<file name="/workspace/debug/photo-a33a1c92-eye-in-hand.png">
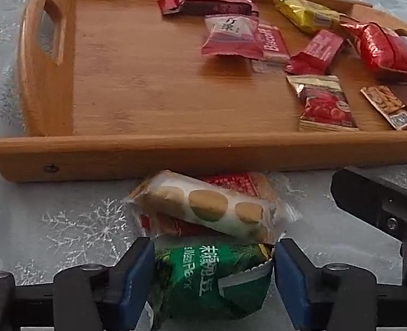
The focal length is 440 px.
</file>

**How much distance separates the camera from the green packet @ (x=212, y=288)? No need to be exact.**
14 cm

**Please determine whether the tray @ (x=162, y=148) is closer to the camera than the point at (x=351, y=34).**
yes

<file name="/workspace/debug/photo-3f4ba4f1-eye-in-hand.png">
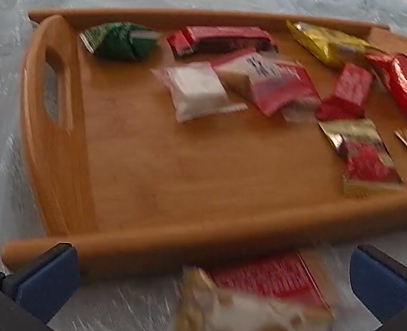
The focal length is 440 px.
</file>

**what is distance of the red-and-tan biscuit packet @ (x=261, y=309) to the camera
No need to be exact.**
16 cm

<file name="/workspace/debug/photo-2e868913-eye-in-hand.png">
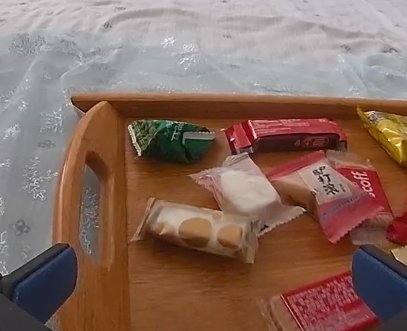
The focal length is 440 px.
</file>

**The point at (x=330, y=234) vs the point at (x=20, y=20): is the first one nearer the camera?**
yes

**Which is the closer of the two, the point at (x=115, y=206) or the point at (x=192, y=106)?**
the point at (x=115, y=206)

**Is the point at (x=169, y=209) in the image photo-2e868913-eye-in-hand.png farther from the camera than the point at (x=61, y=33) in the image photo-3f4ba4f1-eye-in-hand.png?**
no

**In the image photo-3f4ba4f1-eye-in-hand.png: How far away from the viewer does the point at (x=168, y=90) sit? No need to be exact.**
30 cm

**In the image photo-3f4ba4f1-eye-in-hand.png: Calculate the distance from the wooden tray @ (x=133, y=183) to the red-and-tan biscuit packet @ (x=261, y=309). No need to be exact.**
10 cm

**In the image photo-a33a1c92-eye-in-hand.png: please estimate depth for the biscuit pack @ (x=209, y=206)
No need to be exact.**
16 cm

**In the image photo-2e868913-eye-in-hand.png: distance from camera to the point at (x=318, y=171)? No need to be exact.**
27 cm

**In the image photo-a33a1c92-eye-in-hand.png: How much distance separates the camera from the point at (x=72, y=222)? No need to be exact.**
20 cm

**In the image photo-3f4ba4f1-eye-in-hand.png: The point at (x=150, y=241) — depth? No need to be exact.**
18 cm

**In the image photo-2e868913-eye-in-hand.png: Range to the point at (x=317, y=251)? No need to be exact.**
24 cm

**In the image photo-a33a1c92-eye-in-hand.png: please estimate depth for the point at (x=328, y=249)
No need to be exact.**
21 cm

